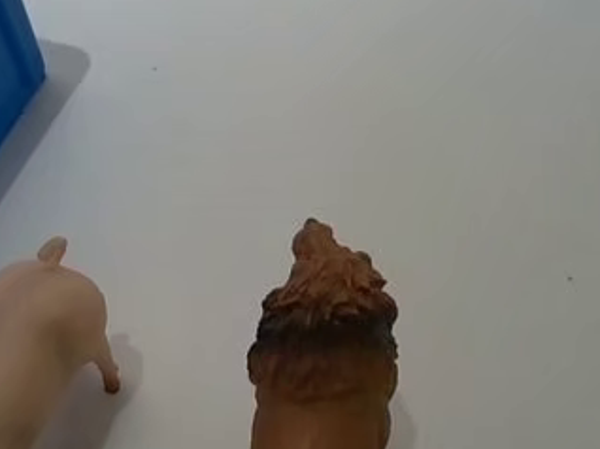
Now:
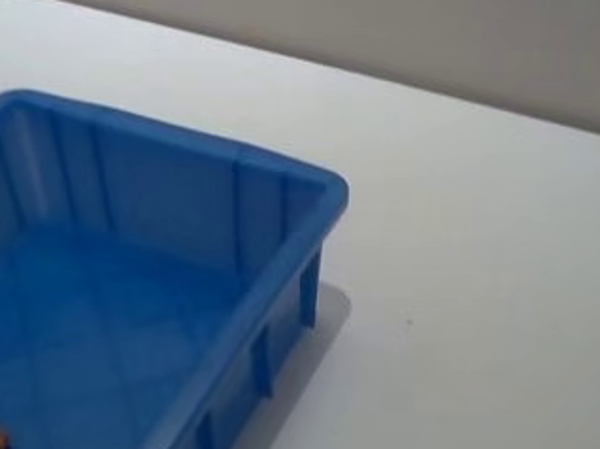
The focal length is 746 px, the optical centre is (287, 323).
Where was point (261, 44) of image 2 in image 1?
out of view
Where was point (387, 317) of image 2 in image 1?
[129, 68]
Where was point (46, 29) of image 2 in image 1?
out of view
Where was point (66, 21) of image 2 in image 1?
out of view
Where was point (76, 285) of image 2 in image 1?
out of view
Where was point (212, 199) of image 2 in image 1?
out of view
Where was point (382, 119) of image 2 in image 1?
out of view
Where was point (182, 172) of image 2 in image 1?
out of view
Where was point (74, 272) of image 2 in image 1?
out of view
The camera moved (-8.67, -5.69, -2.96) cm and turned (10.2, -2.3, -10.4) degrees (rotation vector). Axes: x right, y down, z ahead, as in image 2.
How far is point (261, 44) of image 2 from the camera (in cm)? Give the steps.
In image 1: out of view, so can't triangulate
Estimated depth ~ 55.9 cm
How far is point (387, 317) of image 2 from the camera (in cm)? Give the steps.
In image 1: (129, 68)
Lens distortion: small
Without the rotation = (129, 68) rotated by (-10.2, 2.3, 10.4) degrees = (201, 190)
Shift in x = 201 - 387 = -186 px
Pixels from centre = 201 - 287 = -86 px
Depth = (focal length * move right - pixels from centre * move ahead) / shift = (746 * (-8.67) - (-86) * (-2.96)) / (-186) = (-6467.82 - 254.56) / (-186) = -6722.38 / (-186) = 36.1 cm
